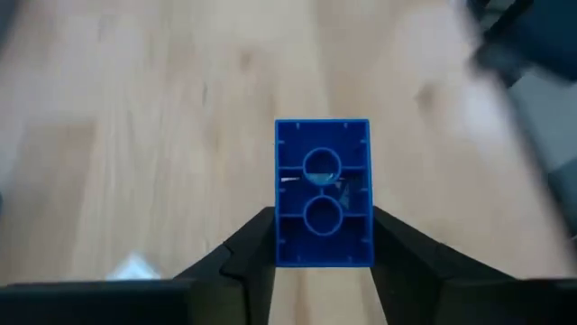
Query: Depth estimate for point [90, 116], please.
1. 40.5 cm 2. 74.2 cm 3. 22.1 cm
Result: 3
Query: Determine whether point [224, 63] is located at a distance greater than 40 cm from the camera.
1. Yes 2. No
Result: 2
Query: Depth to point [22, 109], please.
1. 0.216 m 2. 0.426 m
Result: 1
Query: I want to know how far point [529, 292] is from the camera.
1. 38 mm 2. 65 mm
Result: 1
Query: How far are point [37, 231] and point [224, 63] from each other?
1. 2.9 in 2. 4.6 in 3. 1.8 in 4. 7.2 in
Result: 4
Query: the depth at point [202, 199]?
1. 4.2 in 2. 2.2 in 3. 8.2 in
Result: 3
